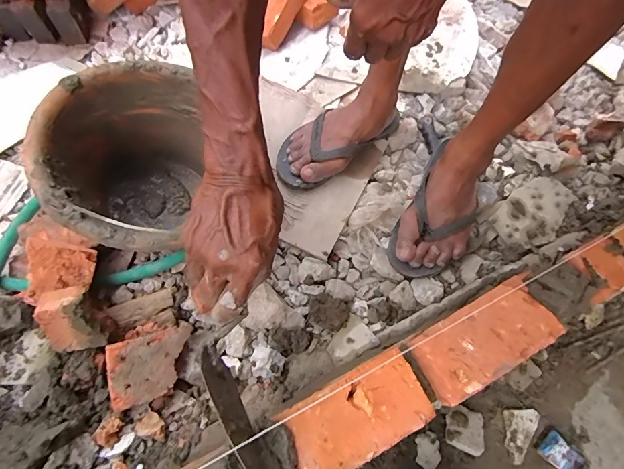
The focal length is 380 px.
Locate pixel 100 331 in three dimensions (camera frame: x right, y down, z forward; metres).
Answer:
(-0.267, 0.123, 0.473)

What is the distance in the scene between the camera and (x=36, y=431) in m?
0.438

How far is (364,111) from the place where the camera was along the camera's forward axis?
1.982 ft

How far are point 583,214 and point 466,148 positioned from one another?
0.302m

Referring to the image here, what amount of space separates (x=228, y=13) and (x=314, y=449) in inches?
14.93

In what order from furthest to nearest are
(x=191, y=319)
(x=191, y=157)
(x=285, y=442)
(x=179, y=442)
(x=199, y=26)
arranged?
(x=191, y=157)
(x=191, y=319)
(x=179, y=442)
(x=285, y=442)
(x=199, y=26)

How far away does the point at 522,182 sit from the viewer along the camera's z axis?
690 mm

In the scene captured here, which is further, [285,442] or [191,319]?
[191,319]

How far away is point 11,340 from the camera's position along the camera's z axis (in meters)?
0.496

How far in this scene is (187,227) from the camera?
0.315 metres

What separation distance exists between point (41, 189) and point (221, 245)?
0.228m

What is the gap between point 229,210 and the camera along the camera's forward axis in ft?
1.020

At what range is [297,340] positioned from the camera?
53.7cm

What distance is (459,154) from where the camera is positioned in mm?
550

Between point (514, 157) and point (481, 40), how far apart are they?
0.283m

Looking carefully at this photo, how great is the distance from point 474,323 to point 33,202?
651 millimetres

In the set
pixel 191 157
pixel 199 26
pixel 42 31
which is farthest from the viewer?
pixel 42 31

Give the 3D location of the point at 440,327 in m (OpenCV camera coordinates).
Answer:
(0.141, 0.102, 0.412)

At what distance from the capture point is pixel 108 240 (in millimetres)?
385

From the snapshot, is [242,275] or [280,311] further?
[280,311]

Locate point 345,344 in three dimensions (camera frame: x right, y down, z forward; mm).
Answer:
(48, 154, 529)

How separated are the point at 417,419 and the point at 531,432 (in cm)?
72.8

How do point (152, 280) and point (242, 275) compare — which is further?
point (152, 280)
